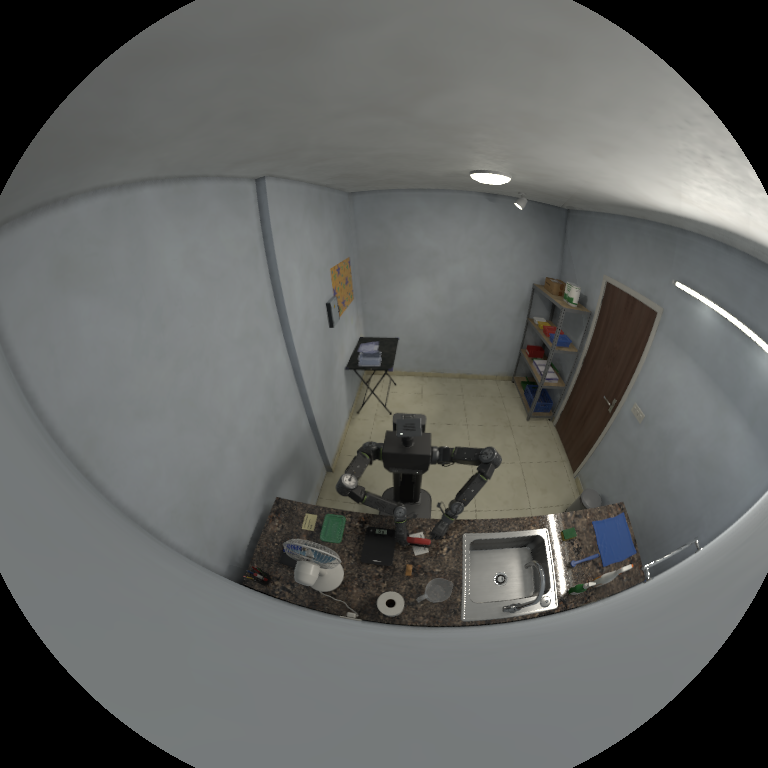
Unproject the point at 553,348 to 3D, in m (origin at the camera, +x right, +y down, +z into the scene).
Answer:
(1.867, -0.391, 2.401)

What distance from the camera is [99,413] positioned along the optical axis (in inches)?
17.68

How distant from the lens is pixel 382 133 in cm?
65.9

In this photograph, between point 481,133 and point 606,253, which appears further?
point 606,253

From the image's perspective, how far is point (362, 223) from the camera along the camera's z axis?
2744 mm

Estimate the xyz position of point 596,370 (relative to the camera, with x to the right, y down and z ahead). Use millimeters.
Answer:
(2213, -141, 2046)

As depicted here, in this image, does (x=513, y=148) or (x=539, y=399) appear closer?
(x=513, y=148)

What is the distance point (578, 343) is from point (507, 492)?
1.884 meters

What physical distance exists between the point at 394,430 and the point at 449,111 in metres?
1.549

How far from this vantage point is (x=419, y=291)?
3.198 metres

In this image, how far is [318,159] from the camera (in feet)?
3.089

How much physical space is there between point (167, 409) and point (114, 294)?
490mm

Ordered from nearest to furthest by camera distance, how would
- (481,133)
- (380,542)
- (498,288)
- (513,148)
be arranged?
(481,133), (513,148), (380,542), (498,288)

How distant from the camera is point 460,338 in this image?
351.5cm

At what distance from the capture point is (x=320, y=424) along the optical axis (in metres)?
2.279

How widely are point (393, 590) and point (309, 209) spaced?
2.571 m

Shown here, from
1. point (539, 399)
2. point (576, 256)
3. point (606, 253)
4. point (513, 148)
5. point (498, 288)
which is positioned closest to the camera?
point (513, 148)

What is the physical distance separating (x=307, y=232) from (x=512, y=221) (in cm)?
241.0

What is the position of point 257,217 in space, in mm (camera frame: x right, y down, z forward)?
(-748, -985, 1176)

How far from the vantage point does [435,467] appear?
8.655 feet

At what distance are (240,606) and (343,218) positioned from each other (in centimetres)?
311.3

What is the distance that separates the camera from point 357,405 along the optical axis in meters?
3.520

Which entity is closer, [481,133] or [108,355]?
[108,355]
